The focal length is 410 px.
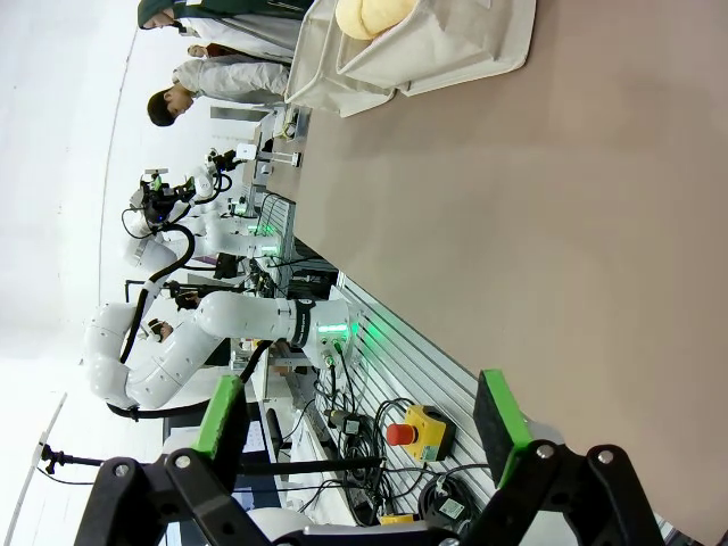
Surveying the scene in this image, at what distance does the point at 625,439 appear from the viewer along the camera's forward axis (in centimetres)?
24.2

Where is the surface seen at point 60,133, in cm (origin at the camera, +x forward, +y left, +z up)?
(417.2, 400.8, 195.5)

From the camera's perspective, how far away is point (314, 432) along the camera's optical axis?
126.1cm

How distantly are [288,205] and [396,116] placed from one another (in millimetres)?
1587

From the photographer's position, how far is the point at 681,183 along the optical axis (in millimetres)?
218

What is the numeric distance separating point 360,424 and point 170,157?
16.630ft

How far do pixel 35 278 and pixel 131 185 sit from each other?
6.113 feet

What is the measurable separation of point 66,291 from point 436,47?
5841mm

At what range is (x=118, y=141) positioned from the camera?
4549 millimetres

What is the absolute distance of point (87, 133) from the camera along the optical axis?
4.34 meters

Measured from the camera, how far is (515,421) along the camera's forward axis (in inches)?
4.26

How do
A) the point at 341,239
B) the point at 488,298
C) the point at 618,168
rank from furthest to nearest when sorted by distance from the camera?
the point at 341,239
the point at 488,298
the point at 618,168

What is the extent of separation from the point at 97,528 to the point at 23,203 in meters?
6.11

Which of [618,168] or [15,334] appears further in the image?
[15,334]

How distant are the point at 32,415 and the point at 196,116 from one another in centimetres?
419.3

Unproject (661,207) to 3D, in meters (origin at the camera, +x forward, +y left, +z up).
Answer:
(0.234, -0.207, 0.052)

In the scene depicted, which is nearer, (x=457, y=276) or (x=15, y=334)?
(x=457, y=276)

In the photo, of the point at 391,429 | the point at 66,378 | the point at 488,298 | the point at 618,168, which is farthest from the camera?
the point at 66,378

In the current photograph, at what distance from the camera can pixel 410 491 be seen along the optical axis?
743 millimetres

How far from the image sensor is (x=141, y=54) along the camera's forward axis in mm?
4434

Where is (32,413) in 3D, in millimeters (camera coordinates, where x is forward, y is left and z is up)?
(3232, 3541, -1402)

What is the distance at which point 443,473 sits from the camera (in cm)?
64.1
